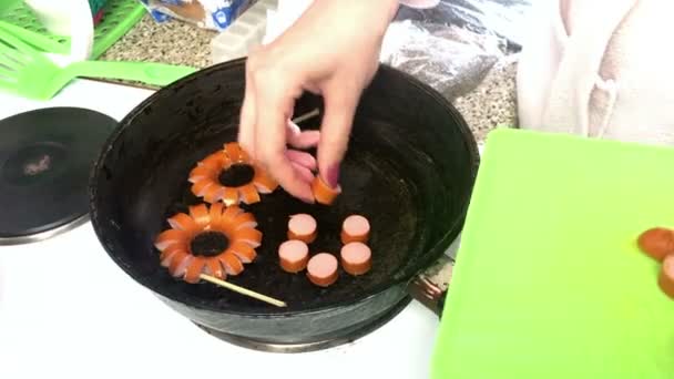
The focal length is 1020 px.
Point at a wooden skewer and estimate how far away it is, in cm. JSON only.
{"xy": [242, 290], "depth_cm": 68.9}
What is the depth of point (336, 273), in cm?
71.3
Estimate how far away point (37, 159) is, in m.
0.815
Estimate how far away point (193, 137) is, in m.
0.803
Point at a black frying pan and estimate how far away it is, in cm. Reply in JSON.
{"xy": [374, 182], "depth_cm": 78.6}
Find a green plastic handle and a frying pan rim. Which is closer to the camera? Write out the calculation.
Green plastic handle: at (131, 71), depth ≈ 87.4 cm
Frying pan rim: at (318, 309), depth ≈ 59.7 cm
Compare the depths: 59.7 < 87.4
Answer: frying pan rim
